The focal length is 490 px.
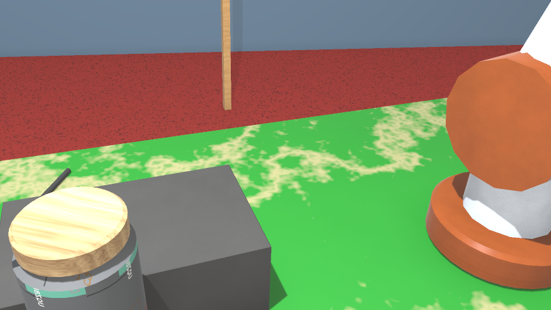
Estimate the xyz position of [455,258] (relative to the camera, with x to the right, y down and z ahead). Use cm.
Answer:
(16.0, 9.3, 43.9)

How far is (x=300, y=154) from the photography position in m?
0.596

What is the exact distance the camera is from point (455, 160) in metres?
0.596

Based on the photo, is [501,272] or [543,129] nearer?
[543,129]

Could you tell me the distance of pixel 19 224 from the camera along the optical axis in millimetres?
242

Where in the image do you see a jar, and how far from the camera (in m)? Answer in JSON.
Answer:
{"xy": [77, 255], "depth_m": 0.227}

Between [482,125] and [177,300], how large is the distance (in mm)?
270

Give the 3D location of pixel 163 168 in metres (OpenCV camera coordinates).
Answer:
(-0.127, 0.015, 0.560)

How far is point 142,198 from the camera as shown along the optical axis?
39.9cm

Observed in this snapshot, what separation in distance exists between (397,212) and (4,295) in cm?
35.8

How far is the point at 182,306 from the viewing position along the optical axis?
357 millimetres

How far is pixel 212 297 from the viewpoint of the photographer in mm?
363

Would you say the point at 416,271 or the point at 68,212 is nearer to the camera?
the point at 68,212

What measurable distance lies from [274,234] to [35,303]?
0.259 meters

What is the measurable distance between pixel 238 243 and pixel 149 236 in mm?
66

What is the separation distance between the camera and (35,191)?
515mm

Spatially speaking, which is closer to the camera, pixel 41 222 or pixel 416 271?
pixel 41 222

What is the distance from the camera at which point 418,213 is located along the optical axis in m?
0.506
